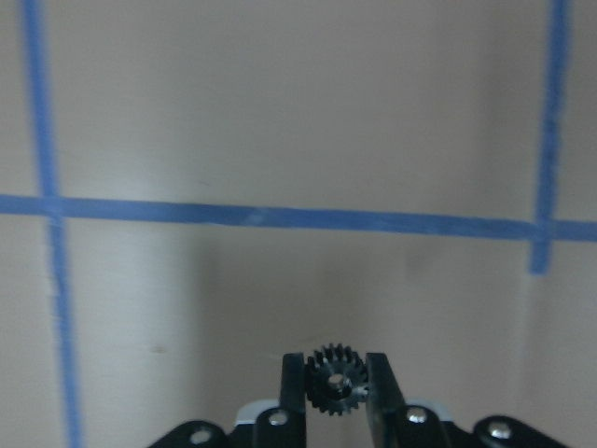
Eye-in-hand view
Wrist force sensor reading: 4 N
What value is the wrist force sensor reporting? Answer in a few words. 4 N
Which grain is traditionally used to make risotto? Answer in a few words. Rice, such as arborio
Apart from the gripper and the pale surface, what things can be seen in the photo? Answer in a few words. A small dark gear and blue tape strips
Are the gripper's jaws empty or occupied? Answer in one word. Occupied
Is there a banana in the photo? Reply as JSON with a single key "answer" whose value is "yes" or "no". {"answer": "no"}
If you measured straight from point [20, 168] to point [564, 337] with a ruler, what would you get, in cm? They're about 28.8 cm apart.
